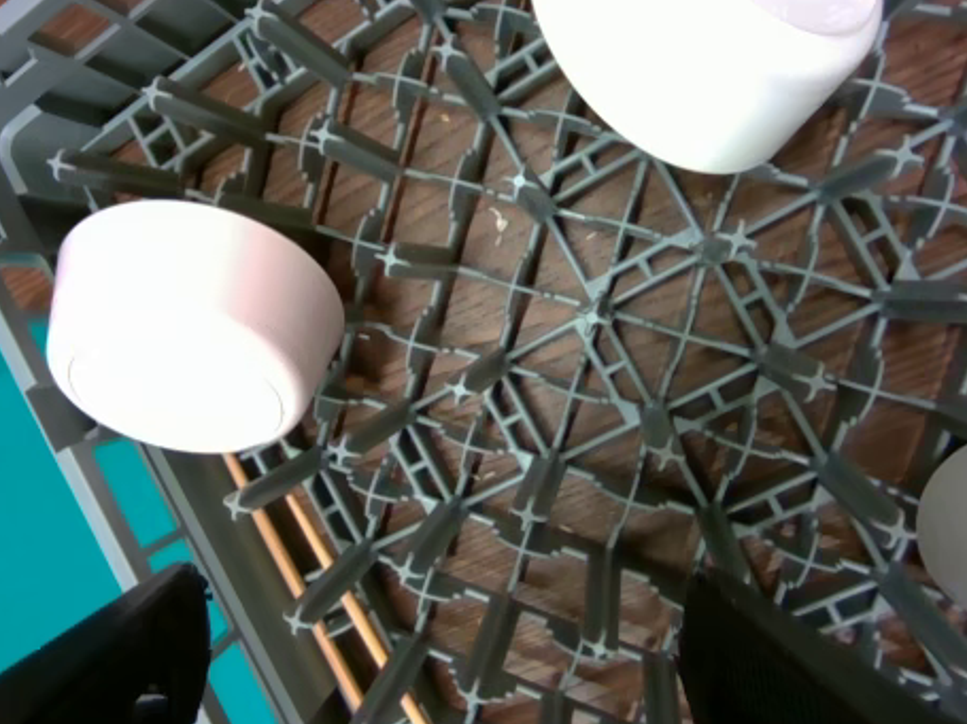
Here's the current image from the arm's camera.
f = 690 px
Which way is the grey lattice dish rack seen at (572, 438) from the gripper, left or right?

right

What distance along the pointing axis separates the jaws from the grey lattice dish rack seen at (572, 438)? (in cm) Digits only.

20.5

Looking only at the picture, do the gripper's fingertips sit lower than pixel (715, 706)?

no

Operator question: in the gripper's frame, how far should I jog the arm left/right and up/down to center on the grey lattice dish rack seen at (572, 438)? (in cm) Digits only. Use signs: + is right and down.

[5.9, 10.1]

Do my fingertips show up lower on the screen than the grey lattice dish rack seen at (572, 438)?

yes

